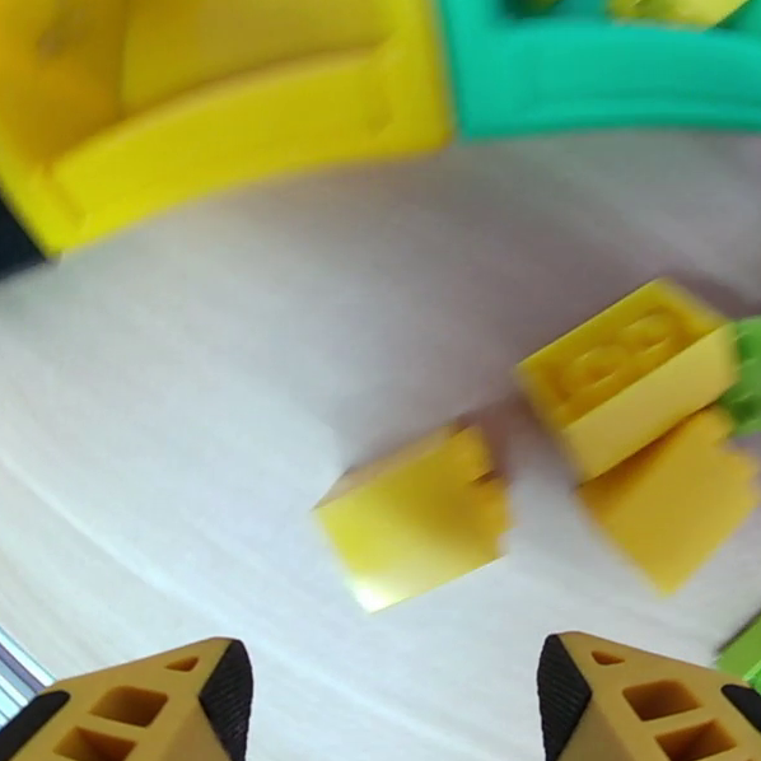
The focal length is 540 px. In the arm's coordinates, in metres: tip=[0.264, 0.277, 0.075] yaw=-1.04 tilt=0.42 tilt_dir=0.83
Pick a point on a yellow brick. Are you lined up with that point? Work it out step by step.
Yellow brick: pixel (682, 494)
Spot straight below the gripper: (415, 584)
Error right in the picture: about 0.067 m
Error up in the picture: about 0.022 m
Picture right, in the arm's axes = (cos(yaw), sin(yaw)) = (cos(-1.04), sin(-1.04)) = (0.506, -0.862)
Picture up, in the arm's axes = (-sin(yaw), cos(yaw)) = (0.862, 0.506)
Move = error right * picture right + error up * picture up = 0.067 * (0.506, -0.862) + 0.022 * (0.862, 0.506) = (0.053, -0.047) m
Target = tip + move = (0.264, 0.277) + (0.053, -0.047) = (0.317, 0.230) m
Length of the move = sqrt(0.053^2 + (-0.047)^2) = 0.071 m
Lined up (within 0.02 m)? 0.071 >= 0.02, so no
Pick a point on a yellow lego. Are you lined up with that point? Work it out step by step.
Yellow lego: pixel (626, 376)
Spot straight below the gripper: (415, 584)
Error right in the picture: about 0.051 m
Error up in the picture: about 0.051 m
Picture right, in the arm's axes = (cos(yaw), sin(yaw)) = (cos(-1.04), sin(-1.04)) = (0.506, -0.862)
Picture up, in the arm's axes = (-sin(yaw), cos(yaw)) = (0.862, 0.506)
Move = error right * picture right + error up * picture up = 0.051 * (0.506, -0.862) + 0.051 * (0.862, 0.506) = (0.070, -0.018) m
Target = tip + move = (0.264, 0.277) + (0.070, -0.018) = (0.334, 0.259) m
Length of the move = sqrt(0.070^2 + (-0.018)^2) = 0.072 m
Lined up (within 0.02 m)? 0.072 >= 0.02, so no
